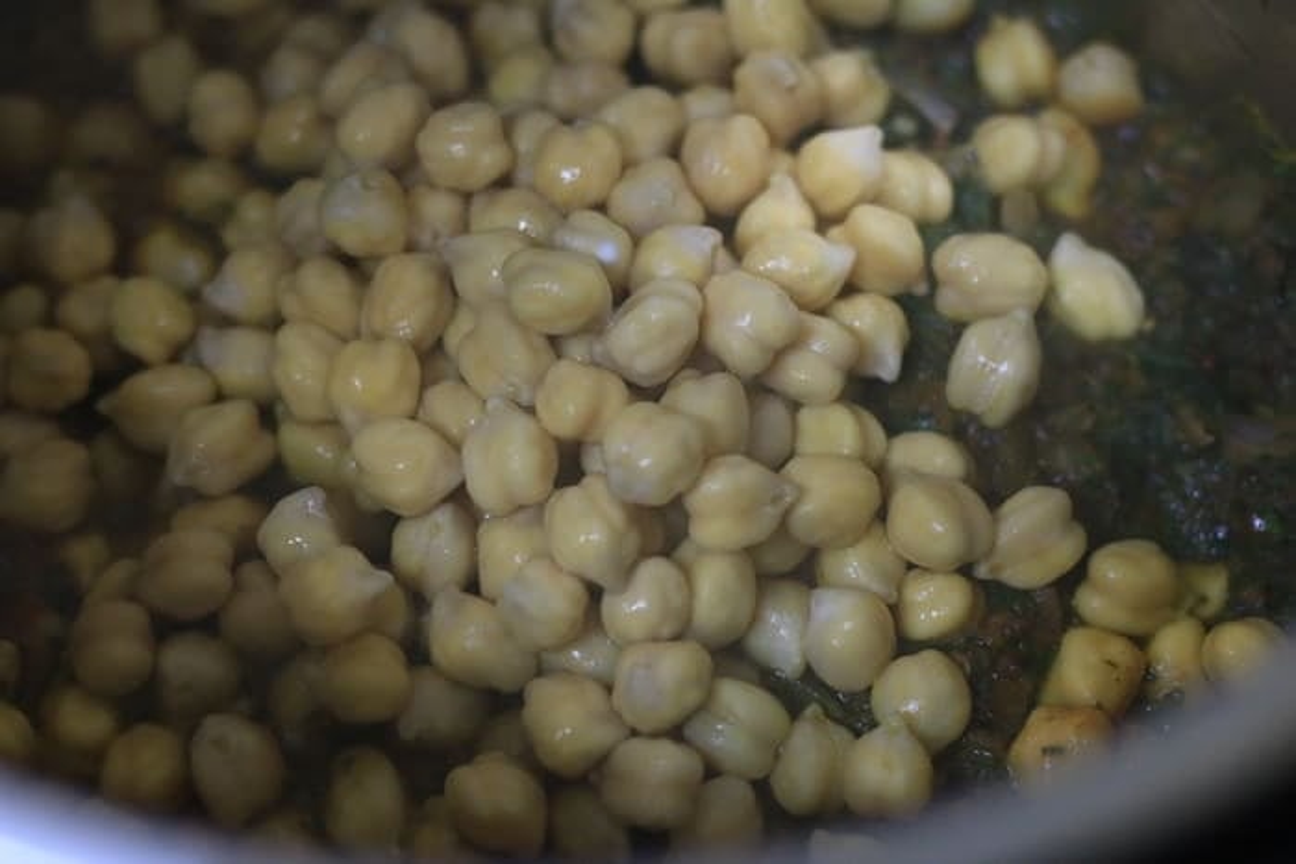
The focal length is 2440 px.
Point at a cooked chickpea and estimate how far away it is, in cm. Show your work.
Position in the image: (995, 369)
Edge pixels: (976, 415), (1021, 309)
Size in the image = √((1021 - 976)² + (415 - 309)²) = 115 px
True size ≈ 1.3 cm
Depth = focal length · true size / size in the image = 2440 · 1.3 / 115 = 27.6 cm
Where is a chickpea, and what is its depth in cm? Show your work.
Position in the image: (334, 594)
Edge pixels: (286, 605), (393, 580)
Size in the image = √((393 - 286)² + (605 - 580)²) = 110 px
True size ≈ 1.1 cm
Depth = focal length · true size / size in the image = 2440 · 1.1 / 110 = 24.4 cm
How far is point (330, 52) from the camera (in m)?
0.296
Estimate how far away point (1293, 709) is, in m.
0.190
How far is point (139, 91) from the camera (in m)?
0.292
